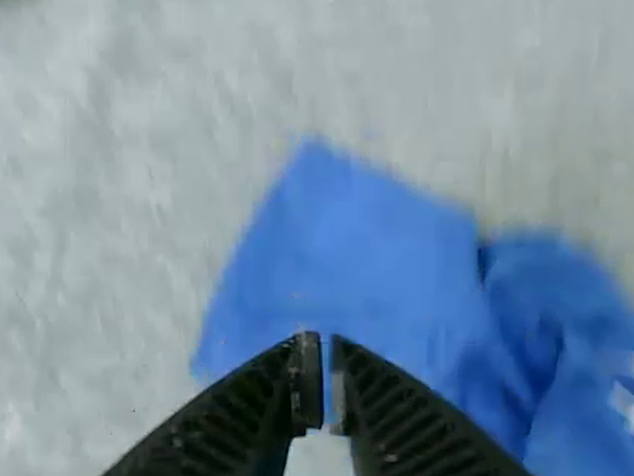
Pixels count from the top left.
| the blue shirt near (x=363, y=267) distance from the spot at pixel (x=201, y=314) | 3.2 inches |
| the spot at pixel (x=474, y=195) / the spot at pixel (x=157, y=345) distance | 6.8 inches |
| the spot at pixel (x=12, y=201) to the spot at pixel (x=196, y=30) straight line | 4.8 inches |
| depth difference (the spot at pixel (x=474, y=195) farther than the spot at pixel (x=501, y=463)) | 9.3 inches |
